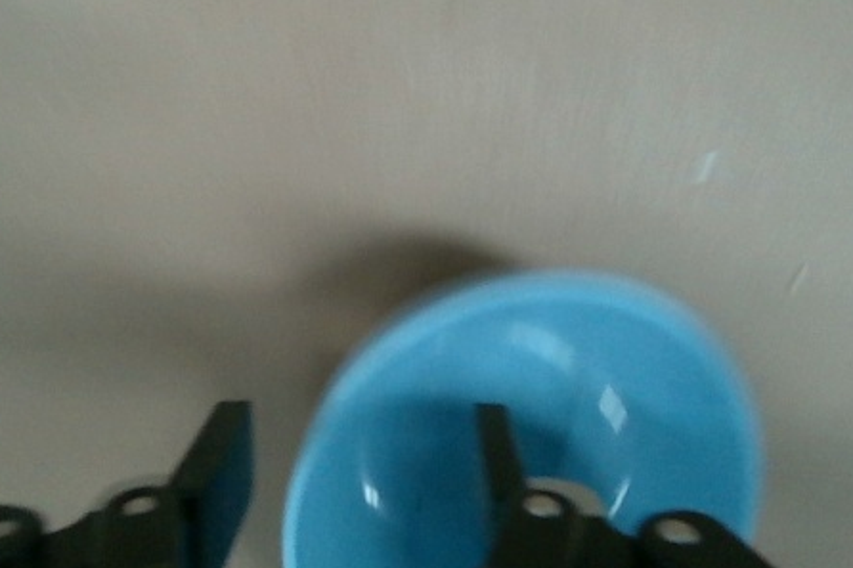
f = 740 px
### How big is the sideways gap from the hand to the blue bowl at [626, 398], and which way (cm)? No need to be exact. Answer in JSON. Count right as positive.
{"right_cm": 7}

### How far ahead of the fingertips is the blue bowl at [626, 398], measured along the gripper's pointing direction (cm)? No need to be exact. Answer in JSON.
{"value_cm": 4}

